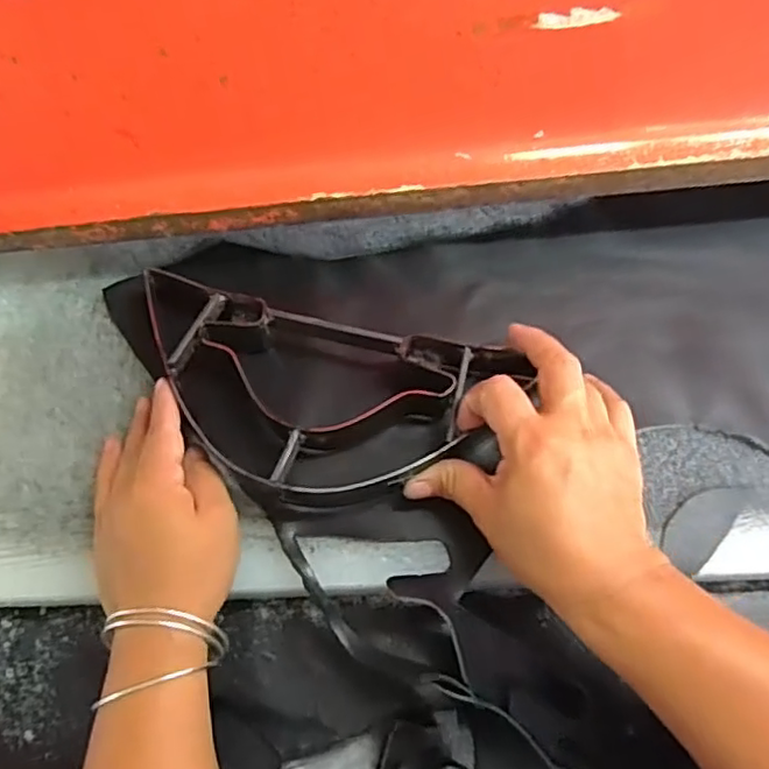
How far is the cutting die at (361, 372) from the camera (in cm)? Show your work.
Opposite edges: (146, 298), (534, 387)
Actual span ≈ 24.4 cm
Apparent span = √((534 - 146)² + (387 - 298)²) = 398 px
Focal length ≈ 690 px
Depth = focal length × actual span / apparent span = 690 × 24.4 / 398 = 42.3 cm
